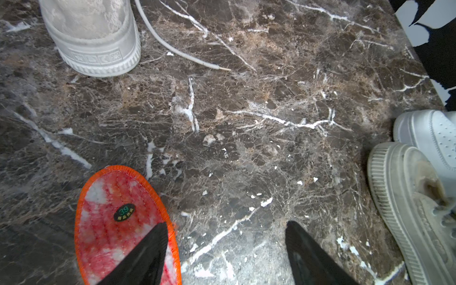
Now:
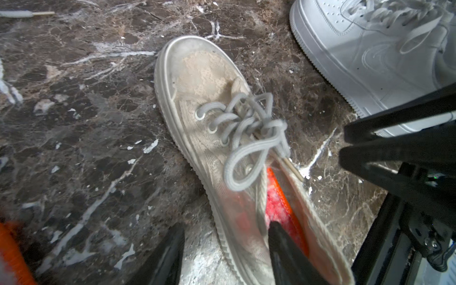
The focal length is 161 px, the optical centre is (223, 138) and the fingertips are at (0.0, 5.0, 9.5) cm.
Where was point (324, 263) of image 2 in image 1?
out of view
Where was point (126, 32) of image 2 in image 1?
[269, 99]
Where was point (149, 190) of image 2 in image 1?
[257, 240]
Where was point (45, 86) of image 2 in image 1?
[213, 124]
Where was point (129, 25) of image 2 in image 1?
[272, 93]
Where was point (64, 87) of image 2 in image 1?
[223, 129]
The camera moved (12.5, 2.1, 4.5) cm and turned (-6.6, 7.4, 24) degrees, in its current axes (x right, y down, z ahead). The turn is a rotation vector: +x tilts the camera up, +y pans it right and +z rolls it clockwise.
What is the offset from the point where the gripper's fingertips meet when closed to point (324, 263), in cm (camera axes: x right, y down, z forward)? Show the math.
Match in image 1: out of view, so can't triangulate
Estimated depth ≈ 11.3 cm
Right of the camera ≈ 7.1 cm
Down from the camera ≈ 8.3 cm
Offset = (right, down, depth) − fingertips = (7.1, 8.3, 11.3) − (0.0, 5.0, 9.5) = (7.1, 3.3, 1.8) cm
Would closing now pinch that exact spot? no
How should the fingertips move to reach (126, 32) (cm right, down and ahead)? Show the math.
Match in image 1: (269, 99)
Lens distortion: small
Without the rotation = (269, 99) rotated by (6.6, -7.4, -24) degrees = (225, 69)
Shift in x = 225 − 126 = 99 px
Pixels from centre = 225 − 223 = 2 px
Depth = (focal length × move right − pixels from centre × move ahead) / shift = (161 × 12.5 − 2 × 4.5) / 99 = (2012.5 − 9) / 99 = 2003.5 / 99 = 20.2 cm
Right of the camera ≈ -12.3 cm
Down from the camera ≈ -12.4 cm
Offset = (right, down, depth) − fingertips = (-12.3, -12.4, 20.2) − (0.0, 5.0, 9.5) = (-12.3, -17.4, 10.7) cm
Would closing now pinch that exact spot? no
